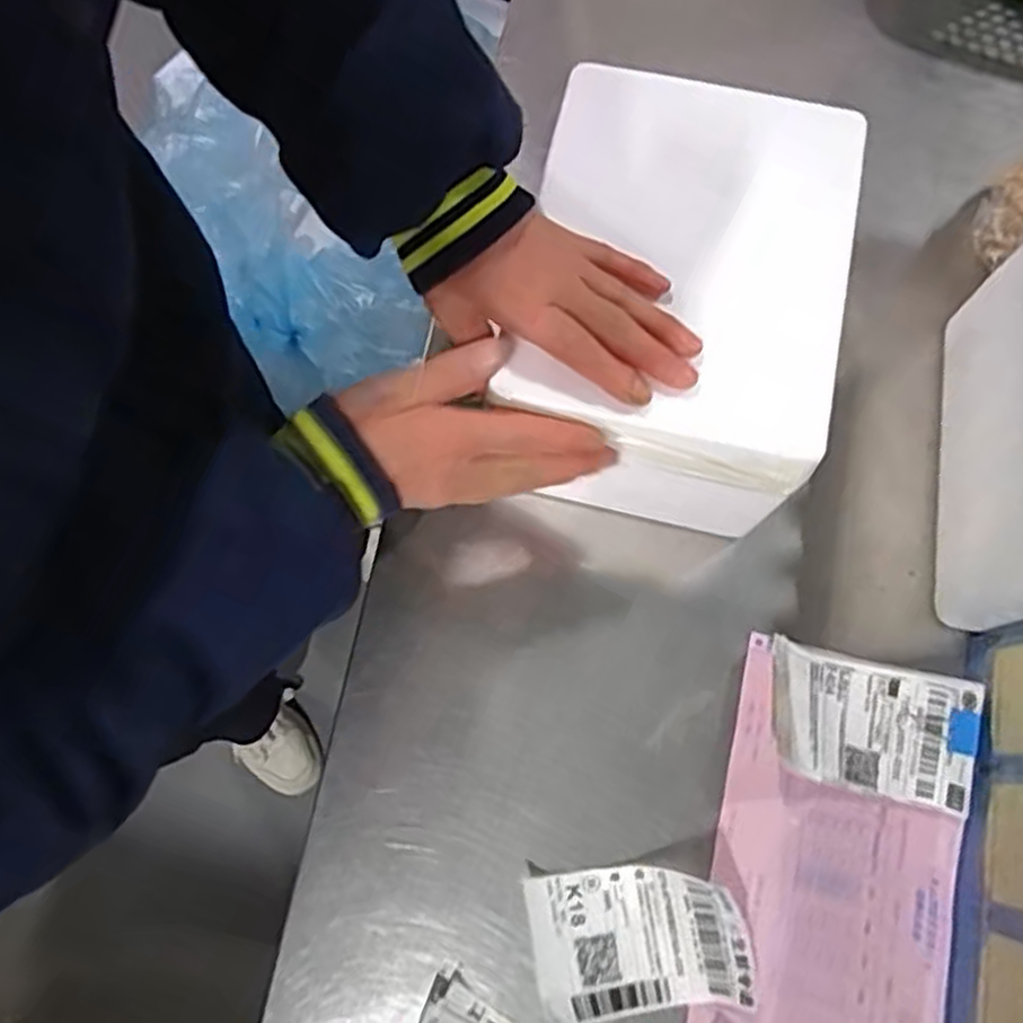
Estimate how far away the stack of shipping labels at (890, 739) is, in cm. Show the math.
Endpoints: (772, 705), (978, 752)
Physical size ≈ 12.6 cm
Apparent size = √((978 - 772)² + (752 - 705)²) = 211 px
Focal length ≈ 800 px
Distance from the camera = focal length · physical size / apparent size = 800 · 12.6 / 211 = 47.8 cm
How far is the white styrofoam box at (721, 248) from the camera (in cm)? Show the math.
Endpoints: (727, 87), (641, 520)
Physical size ≈ 27.0 cm
Apparent size = √((727 - 641)² + (520 - 87)²) = 441 px
Distance from the camera = focal length · physical size / apparent size = 800 · 27.0 / 441 = 49.0 cm
